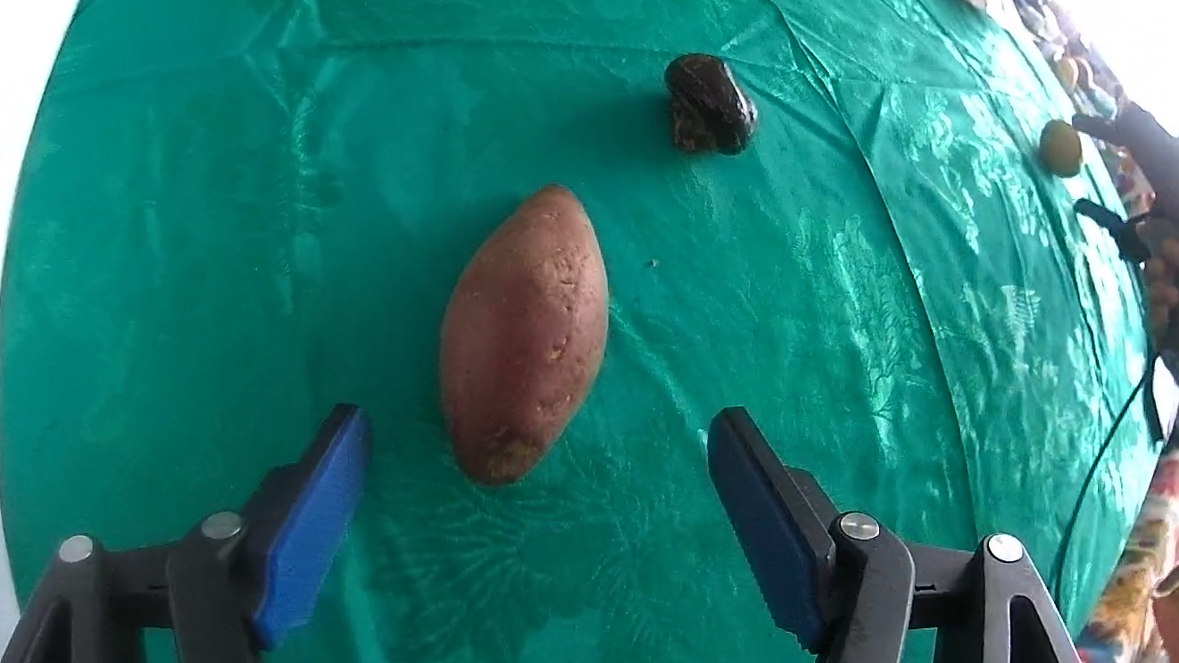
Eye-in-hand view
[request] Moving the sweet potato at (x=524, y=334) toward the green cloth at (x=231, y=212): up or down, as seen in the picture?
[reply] up
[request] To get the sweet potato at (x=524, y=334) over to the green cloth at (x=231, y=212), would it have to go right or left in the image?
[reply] left
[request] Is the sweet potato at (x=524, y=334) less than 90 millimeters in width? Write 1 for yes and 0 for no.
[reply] 1
